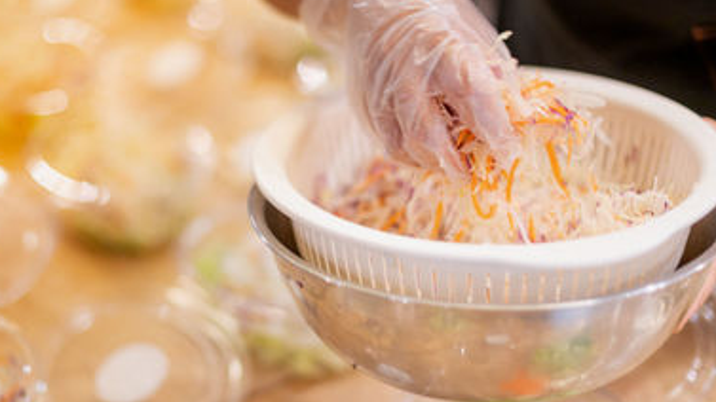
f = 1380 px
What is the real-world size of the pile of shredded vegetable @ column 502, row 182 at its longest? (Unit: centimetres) 17.3
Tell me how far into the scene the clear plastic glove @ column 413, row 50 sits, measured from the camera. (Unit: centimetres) 69.7
